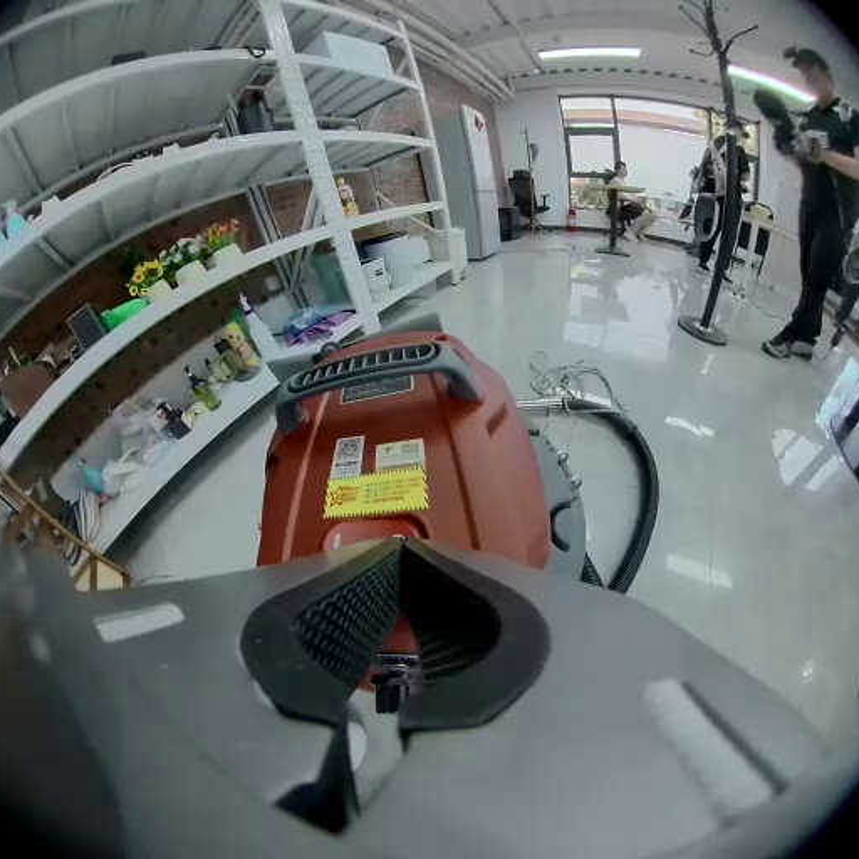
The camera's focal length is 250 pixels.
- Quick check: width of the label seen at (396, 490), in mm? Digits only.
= 22
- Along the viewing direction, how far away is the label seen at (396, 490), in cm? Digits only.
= 13.2
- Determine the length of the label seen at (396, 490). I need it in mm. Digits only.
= 57
